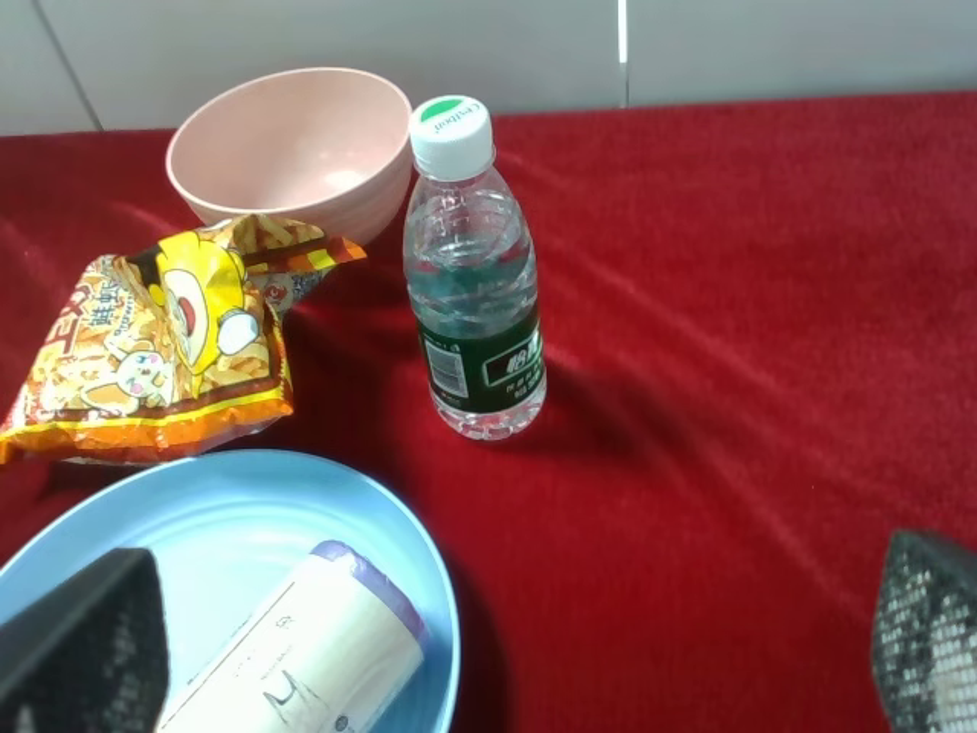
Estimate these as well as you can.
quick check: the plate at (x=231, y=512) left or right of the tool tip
left
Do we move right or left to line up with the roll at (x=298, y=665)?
left
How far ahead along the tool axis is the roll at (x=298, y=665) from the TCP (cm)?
16.0 centimetres
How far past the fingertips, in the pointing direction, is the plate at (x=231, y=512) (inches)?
10.8 inches
